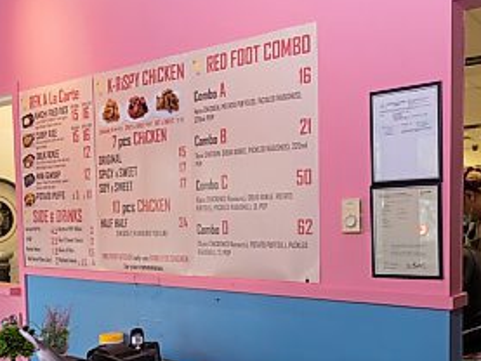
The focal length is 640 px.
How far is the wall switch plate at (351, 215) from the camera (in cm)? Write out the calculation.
Endpoints: (351, 197), (351, 233)
Actual span: about 13.0 cm
Span in pixels = 233 - 197 = 36 px
Distance = focal length * actual span / span in pixels = 640 * 13.0 / 36 = 231.1 cm
